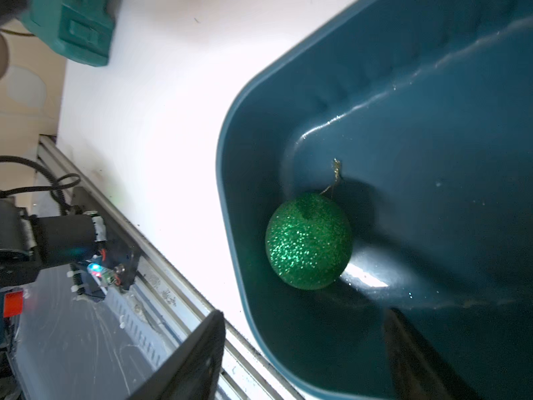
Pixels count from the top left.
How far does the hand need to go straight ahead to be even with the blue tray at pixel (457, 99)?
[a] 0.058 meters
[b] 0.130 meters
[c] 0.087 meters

c

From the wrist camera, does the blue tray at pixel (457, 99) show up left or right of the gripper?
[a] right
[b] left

a

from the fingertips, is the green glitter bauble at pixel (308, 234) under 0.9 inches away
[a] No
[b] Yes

a

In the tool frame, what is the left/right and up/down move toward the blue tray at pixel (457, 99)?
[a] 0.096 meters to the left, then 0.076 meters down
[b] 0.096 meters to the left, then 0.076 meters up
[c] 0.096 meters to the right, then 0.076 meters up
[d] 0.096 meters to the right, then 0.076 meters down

c

